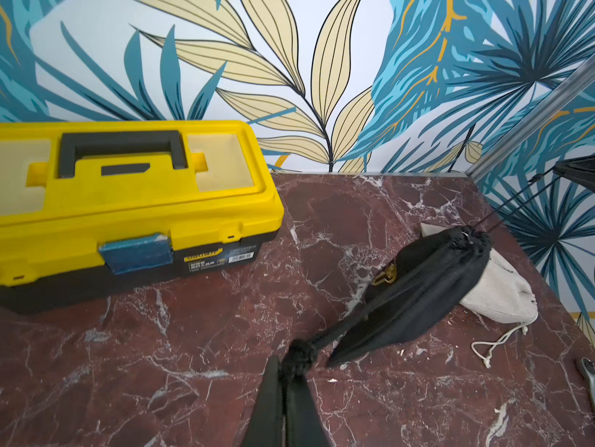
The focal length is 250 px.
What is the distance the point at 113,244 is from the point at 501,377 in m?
0.664

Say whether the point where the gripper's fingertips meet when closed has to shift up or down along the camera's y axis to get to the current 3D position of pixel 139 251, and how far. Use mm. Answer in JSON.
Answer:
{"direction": "up", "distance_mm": 21}

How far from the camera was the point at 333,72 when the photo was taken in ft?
1.519

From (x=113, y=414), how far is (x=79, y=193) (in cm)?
25.4

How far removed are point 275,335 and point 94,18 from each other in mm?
482

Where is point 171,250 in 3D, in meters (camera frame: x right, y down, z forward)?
(-0.152, 0.031, 0.293)

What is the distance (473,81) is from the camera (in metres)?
0.581

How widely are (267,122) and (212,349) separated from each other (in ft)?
1.305

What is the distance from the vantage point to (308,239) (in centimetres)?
52.0

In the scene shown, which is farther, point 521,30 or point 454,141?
point 454,141

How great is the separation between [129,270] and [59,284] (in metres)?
0.076

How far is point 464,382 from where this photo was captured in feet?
1.509

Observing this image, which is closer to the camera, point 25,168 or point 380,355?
point 25,168

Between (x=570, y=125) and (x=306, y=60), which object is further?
(x=570, y=125)

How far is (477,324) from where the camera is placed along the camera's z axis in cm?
53.7

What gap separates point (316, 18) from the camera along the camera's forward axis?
0.387m

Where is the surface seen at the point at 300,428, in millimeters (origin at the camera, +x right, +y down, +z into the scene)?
(1, 48, 62)

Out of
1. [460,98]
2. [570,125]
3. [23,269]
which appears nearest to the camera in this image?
[23,269]

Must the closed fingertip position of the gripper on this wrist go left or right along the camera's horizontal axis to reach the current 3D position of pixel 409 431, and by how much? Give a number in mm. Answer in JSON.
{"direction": "right", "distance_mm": 174}

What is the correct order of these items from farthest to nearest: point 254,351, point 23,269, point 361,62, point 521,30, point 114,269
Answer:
point 521,30 → point 361,62 → point 254,351 → point 114,269 → point 23,269

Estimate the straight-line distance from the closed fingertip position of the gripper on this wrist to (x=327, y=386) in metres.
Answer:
0.348

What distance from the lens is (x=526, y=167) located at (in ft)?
2.482

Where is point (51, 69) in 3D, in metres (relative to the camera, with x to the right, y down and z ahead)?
(-0.349, -0.203, 0.332)

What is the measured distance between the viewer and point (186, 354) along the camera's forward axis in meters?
0.350

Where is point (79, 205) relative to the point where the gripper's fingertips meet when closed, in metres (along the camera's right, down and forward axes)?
(-0.211, -0.066, 0.140)

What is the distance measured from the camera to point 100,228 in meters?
0.236

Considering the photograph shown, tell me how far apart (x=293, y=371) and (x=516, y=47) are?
2.455 feet
